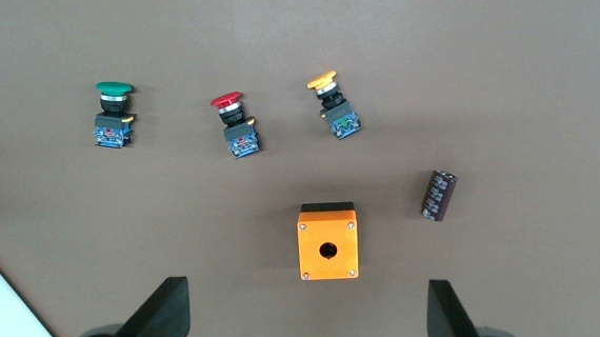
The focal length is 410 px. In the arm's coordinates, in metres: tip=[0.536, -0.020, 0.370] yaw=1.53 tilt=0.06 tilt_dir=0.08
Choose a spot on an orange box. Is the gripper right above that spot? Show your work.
Orange box: pixel (326, 224)
Going straight down, the gripper lands at: (326, 136)
Error right in the image ≈ 0.001 m
Error up in the image ≈ -0.098 m
Image right, in the arm's axes = (cos(yaw), sin(yaw)) = (cos(1.53), sin(1.53)) = (0.041, 0.999)
Image up, in the arm's axes = (-sin(yaw), cos(yaw)) = (-0.999, 0.041)
Move = error right × image right + error up × image up = 0.001 × (0.041, 0.999) + (-0.098) × (-0.999, 0.041) = (0.098, -0.003) m
Target = tip + move = (0.536, -0.020) + (0.098, -0.003) = (0.634, -0.023) m
Distance to move = √(0.098² + (-0.003)²) = 0.098 m
Lined up (within 0.02 m)? 0.098 ≥ 0.02, so no
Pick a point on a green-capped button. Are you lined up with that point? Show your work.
Green-capped button: pixel (108, 87)
Going straight down, the gripper lands at: (326, 136)
Error right in the image ≈ -0.262 m
Error up in the image ≈ 0.066 m
Image right, in the arm's axes = (cos(yaw), sin(yaw)) = (cos(1.53), sin(1.53)) = (0.041, 0.999)
Image up, in the arm's axes = (-sin(yaw), cos(yaw)) = (-0.999, 0.041)
Move = error right × image right + error up × image up = -0.262 × (0.041, 0.999) + 0.066 × (-0.999, 0.041) = (-0.077, -0.259) m
Target = tip + move = (0.536, -0.020) + (-0.077, -0.259) = (0.459, -0.279) m
Distance to move = √((-0.077)² + (-0.259)²) = 0.270 m
Lined up (within 0.02 m)? 0.270 ≥ 0.02, so no
